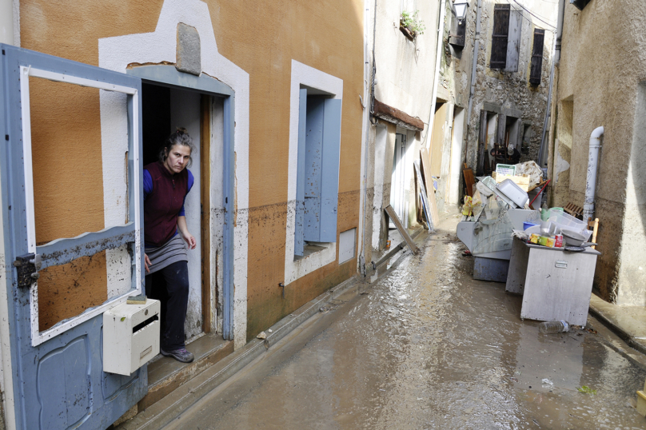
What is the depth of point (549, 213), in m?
5.898
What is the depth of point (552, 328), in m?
5.191
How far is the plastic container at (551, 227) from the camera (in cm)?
552.0
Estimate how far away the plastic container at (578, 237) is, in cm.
519.9
